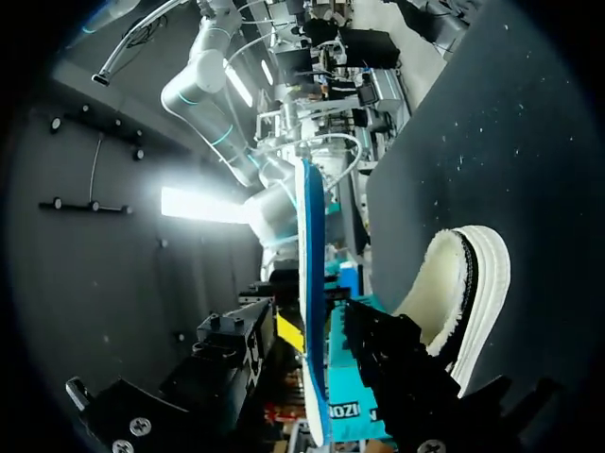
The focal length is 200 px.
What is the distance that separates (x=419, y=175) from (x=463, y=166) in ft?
0.366

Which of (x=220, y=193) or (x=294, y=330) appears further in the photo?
(x=220, y=193)

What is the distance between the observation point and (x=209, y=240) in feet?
10.158

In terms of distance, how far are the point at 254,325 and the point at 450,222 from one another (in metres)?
0.218

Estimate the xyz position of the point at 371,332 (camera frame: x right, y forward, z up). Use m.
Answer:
(0.027, 0.075, -0.043)

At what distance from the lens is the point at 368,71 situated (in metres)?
1.481

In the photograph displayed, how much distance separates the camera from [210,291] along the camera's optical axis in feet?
10.085

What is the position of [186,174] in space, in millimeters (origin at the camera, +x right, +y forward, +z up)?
(-1804, 2495, 861)

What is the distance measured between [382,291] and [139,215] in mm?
2540

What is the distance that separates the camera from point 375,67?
140.0 cm

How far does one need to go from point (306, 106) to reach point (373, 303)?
6.423 ft

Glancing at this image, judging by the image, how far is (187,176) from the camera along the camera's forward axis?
2.517 metres

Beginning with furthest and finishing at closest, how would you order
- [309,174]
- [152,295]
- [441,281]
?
[152,295], [441,281], [309,174]

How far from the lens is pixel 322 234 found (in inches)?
3.90

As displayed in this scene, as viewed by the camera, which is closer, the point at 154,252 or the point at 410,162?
the point at 410,162

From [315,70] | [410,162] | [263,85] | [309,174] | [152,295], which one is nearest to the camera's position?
[309,174]

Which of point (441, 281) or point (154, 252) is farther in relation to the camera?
point (154, 252)

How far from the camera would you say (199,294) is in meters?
2.808

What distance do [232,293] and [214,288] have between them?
24.03 inches

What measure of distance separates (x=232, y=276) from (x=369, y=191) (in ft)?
12.171

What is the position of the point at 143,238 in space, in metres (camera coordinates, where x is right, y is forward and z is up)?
(-1.983, 1.803, -0.077)

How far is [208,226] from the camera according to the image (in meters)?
3.074

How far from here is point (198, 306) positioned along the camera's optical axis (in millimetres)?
2737
